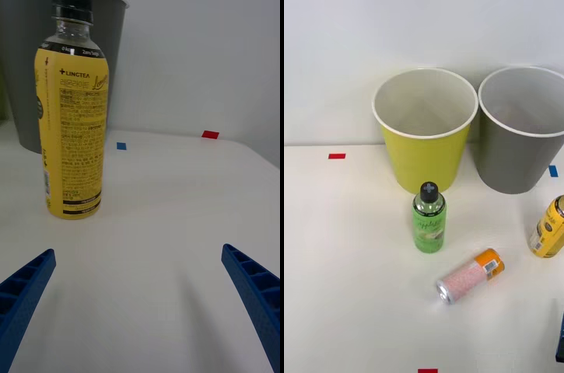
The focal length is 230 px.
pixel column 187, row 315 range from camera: 181 mm
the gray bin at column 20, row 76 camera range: 313 mm
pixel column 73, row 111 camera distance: 190 mm
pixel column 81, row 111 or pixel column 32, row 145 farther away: pixel column 32, row 145
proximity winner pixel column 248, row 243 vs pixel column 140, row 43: pixel column 248, row 243
